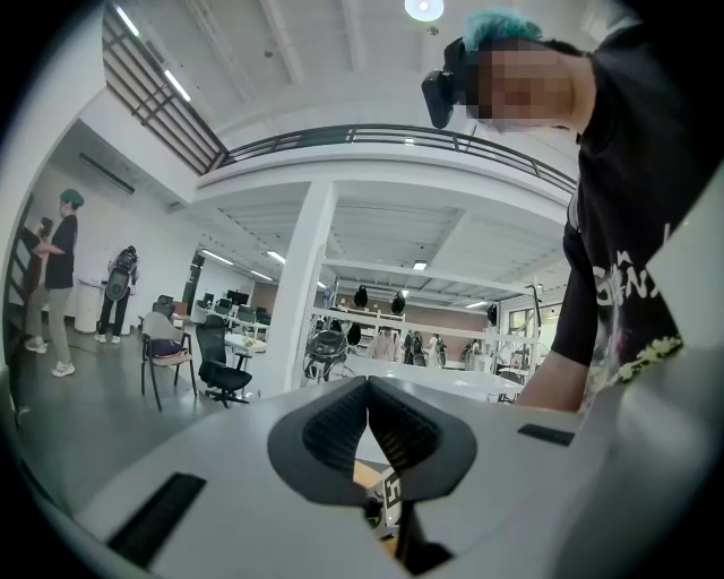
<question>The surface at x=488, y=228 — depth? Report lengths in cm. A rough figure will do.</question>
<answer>Its depth is about 201 centimeters.</answer>
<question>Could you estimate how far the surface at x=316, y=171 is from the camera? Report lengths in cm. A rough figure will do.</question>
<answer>The camera is 152 centimeters from the surface at x=316, y=171.</answer>
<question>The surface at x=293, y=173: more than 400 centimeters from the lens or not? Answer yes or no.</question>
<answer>No</answer>
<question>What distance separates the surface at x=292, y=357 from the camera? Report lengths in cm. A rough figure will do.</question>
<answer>124 centimeters or so.</answer>
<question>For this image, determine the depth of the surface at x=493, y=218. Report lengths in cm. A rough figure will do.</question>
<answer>Somewhere near 179 centimeters.</answer>
